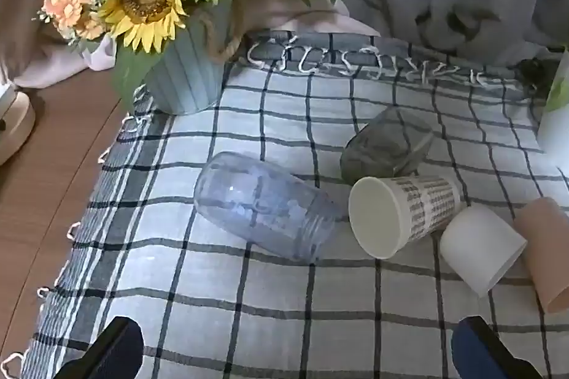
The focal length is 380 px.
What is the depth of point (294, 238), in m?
0.300
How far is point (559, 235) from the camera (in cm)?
30.1
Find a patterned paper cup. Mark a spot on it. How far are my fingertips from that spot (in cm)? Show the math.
Where the fingertips would meet: at (296, 311), depth ≈ 13.1 cm
Patterned paper cup: at (402, 214), depth ≈ 29.9 cm
Forward = object depth - fingertip depth = 29.9 - 13.1 = 16.8 cm
Right of the fingertips ≈ 8.6 cm
Down from the fingertips ≈ -3.4 cm
Distance = sqrt(forward^2 + right^2 + down^2) = sqrt(16.8^2 + 8.6^2 + (-3.4)^2) = 19.2 cm
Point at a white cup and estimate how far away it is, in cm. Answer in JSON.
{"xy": [482, 247], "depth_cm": 29.4}
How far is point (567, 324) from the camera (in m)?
0.304
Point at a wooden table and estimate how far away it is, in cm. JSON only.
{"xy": [13, 225], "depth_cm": 35.6}
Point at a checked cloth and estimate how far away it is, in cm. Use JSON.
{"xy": [290, 378], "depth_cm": 27.8}
